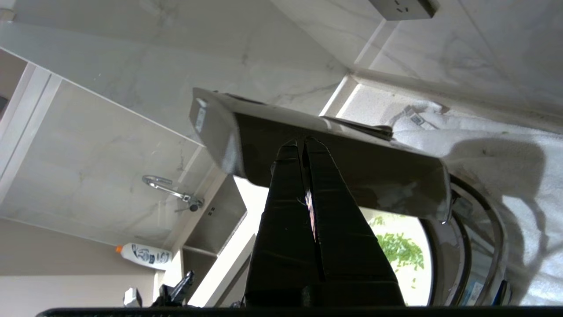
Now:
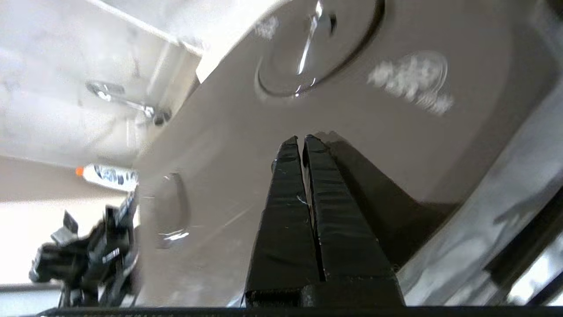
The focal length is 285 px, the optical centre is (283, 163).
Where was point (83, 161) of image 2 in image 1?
[123, 240]
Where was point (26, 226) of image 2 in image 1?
[67, 300]
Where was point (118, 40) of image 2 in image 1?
[171, 142]
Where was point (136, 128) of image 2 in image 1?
[172, 212]
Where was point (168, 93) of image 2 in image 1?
[203, 184]
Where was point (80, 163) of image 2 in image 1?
[120, 241]
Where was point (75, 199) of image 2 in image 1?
[110, 276]
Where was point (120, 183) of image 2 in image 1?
[151, 262]
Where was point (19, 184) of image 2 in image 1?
[67, 259]
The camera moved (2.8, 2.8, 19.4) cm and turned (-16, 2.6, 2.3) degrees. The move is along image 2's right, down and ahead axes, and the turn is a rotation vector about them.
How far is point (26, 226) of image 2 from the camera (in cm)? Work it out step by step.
In image 1: (67, 300)
Lens distortion: small
Corrected for the turn = (67, 300) rotated by (16, -2.6, -2.3) degrees = (71, 222)
Shift in x = 71 − 26 = 45 px
Pixels from centre = 71 − 283 = -212 px
Depth = (focal length × move right − pixels from centre × move ahead) ÷ shift = (285 × 2.8 − (-212) × 19.4) ÷ 45 = (798 − (-4112.8)) ÷ 45 = 4910.8 ÷ 45 = 109.1 cm
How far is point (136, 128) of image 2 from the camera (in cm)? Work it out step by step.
In image 1: (172, 212)
Lens distortion: small
Corrected for the turn = (172, 212) rotated by (16, -2.6, -2.3) degrees = (159, 137)
Shift in x = 159 − 136 = 23 px
Pixels from centre = 159 − 283 = -124 px
Depth = (focal length × move right − pixels from centre × move ahead) ÷ shift = (285 × 2.8 − (-124) × 19.4) ÷ 23 = (798 − (-2405.6)) ÷ 23 = 3203.6 ÷ 23 = 139.3 cm
